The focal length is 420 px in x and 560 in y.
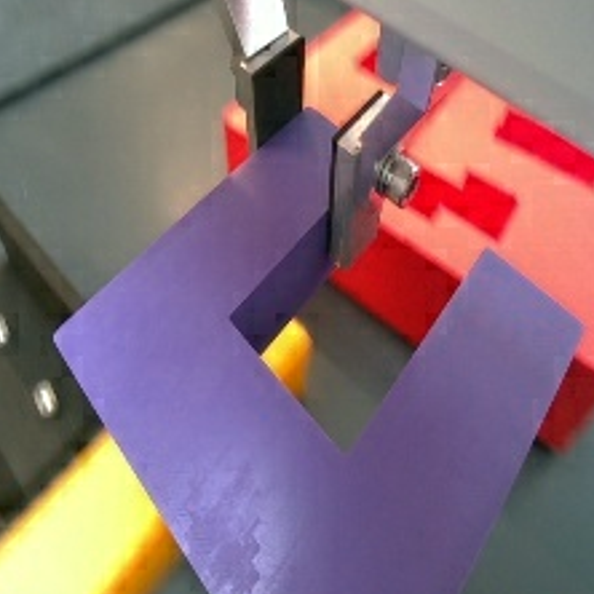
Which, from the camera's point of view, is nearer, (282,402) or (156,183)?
(282,402)

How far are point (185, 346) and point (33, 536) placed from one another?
9.5cm

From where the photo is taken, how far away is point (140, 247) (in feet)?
0.915

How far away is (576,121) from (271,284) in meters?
0.088

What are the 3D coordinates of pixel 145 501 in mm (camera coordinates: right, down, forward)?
(-58, 59, 160)

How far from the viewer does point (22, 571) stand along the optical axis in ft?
0.480

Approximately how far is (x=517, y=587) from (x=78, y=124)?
1.267 ft

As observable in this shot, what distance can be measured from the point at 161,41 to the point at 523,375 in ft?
1.402

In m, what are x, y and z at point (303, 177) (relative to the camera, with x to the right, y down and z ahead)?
(0.002, -0.031, 0.144)

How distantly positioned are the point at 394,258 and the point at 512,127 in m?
0.130

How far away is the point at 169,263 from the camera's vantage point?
5.02 inches

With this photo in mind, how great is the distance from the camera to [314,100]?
277mm

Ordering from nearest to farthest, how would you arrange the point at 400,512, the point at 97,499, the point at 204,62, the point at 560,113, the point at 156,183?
1. the point at 560,113
2. the point at 400,512
3. the point at 97,499
4. the point at 156,183
5. the point at 204,62

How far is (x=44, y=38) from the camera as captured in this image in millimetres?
375

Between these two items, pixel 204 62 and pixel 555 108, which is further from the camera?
pixel 204 62

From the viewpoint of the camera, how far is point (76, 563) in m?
0.148

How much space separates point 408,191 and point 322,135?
0.042 meters

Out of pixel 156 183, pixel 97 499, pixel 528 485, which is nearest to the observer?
pixel 97 499

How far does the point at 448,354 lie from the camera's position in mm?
116

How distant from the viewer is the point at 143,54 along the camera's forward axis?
0.409m

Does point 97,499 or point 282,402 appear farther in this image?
point 97,499

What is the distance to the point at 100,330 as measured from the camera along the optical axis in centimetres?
11.7

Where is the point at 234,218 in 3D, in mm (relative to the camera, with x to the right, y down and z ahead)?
(-21, -19, 137)
